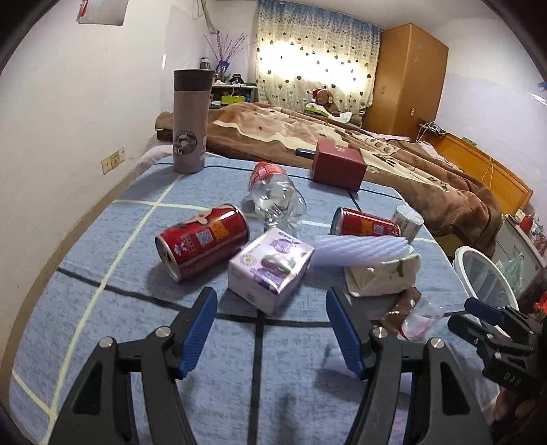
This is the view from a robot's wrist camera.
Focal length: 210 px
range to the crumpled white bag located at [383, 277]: 178 millimeters.
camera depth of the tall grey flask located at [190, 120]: 299 millimeters.
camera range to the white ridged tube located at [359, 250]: 195 millimeters.
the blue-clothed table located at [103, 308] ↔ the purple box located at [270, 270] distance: 163 millimeters.
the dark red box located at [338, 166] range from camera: 370 millimeters.
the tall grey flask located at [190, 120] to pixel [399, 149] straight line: 1236 millimeters.
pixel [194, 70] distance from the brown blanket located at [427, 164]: 1253 millimeters.
